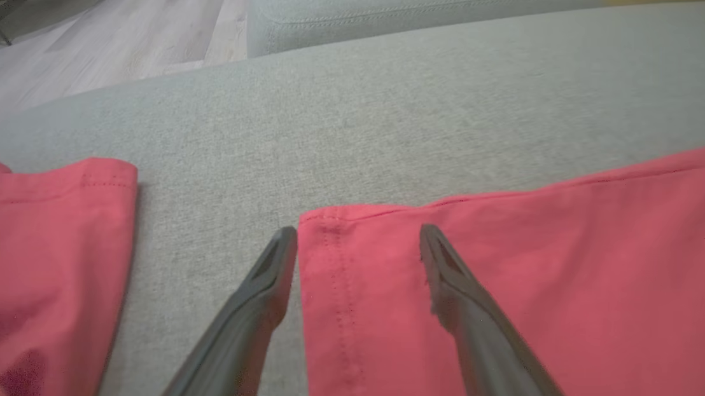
Operator: Tell me the distance between the camera and the red cloth located at (521, 271). No need to be exact.
Robot: 112mm
Operator: How far off is the spot at pixel (651, 242) from whoever took this picture? No need to be exact.
Robot: 114mm
Operator: From the camera, how far is the spot at pixel (32, 272)? No need to be exact.
Robot: 115mm
Operator: How much more remote from the camera is the spot at pixel (154, 17) than the spot at pixel (100, 267)? No need to be exact.
Robot: 1208mm
Operator: The spot at pixel (572, 114) — depth? No need to be exact.
Robot: 171mm
Operator: How far off is the spot at pixel (512, 335) from the red cloth located at (521, 271)? No need to be exact.
Robot: 55mm
Operator: Of the spot at pixel (512, 335) and the spot at pixel (582, 153), which has the smaller depth?
Robot: The spot at pixel (512, 335)
